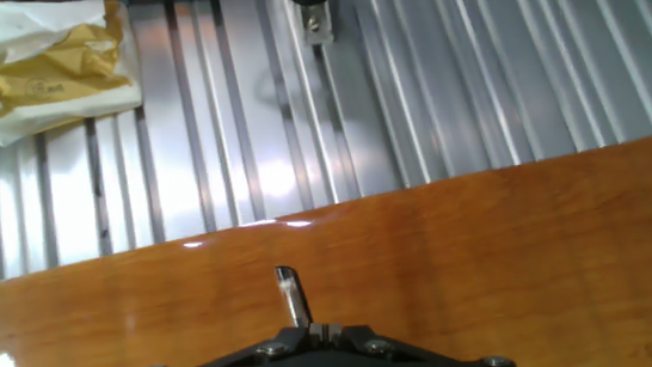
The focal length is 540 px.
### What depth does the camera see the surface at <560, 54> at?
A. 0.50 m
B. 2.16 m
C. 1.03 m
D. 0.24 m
A

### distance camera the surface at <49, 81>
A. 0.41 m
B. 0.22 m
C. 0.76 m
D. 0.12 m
A

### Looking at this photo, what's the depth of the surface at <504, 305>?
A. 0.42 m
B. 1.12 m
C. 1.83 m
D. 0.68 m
A

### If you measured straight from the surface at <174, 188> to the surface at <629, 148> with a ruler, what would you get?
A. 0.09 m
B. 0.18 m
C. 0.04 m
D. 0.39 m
D

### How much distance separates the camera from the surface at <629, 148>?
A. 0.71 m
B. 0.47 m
B

